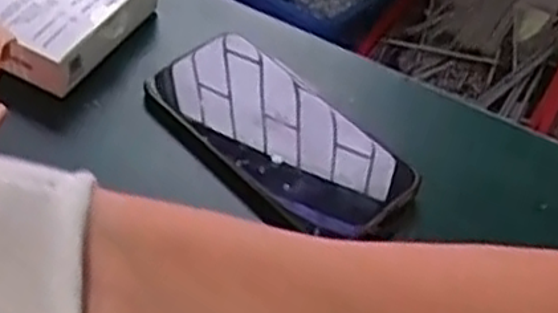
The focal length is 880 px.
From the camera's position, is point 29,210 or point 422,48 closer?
point 29,210

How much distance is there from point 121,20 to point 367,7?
93.3 cm

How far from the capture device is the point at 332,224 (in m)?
0.47

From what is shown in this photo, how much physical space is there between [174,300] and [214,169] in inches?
7.74

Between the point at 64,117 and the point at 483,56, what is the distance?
99.1cm

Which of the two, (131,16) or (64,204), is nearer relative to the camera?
(64,204)

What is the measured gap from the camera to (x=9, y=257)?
28.1cm

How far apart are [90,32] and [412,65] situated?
3.172ft

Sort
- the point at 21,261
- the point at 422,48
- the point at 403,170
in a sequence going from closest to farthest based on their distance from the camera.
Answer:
the point at 21,261 < the point at 403,170 < the point at 422,48

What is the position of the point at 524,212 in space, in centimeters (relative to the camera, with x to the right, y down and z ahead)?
(13.6, 3.1, 49.6)

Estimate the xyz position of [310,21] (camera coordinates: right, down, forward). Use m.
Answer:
(0.051, -0.215, 1.406)

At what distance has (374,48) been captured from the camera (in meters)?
1.43

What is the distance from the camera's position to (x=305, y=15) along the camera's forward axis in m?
1.40

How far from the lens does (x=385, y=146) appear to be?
49.6cm

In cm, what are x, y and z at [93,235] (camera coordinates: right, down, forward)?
(-6.1, 2.6, 28.8)

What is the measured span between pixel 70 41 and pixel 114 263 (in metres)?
0.24

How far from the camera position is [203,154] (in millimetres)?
493

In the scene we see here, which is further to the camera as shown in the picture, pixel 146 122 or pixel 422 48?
pixel 422 48

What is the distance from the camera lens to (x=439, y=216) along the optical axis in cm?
48.4

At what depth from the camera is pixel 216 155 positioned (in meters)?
0.49

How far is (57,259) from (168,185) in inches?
8.37

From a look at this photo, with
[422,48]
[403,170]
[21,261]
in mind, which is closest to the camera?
[21,261]

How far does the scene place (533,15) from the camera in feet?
4.59
